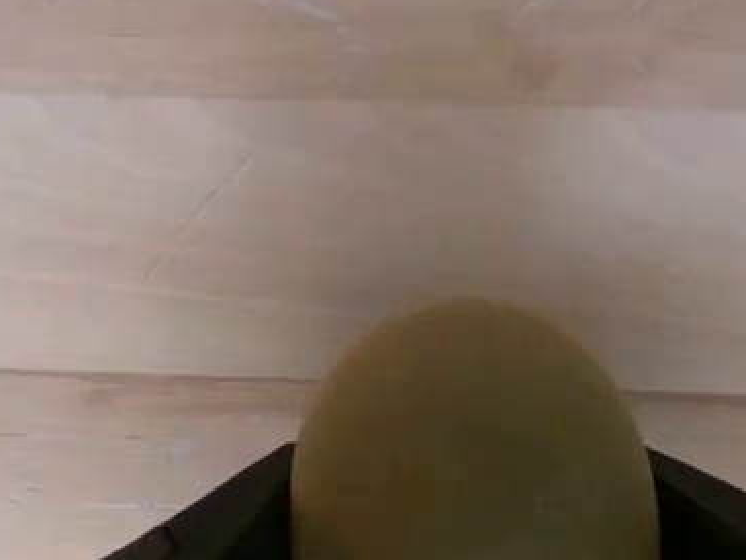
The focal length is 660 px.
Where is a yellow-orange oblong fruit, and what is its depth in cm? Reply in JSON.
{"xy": [477, 503], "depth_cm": 7.2}
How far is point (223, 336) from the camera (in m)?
0.118
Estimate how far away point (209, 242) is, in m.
0.113
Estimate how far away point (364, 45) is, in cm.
10.3
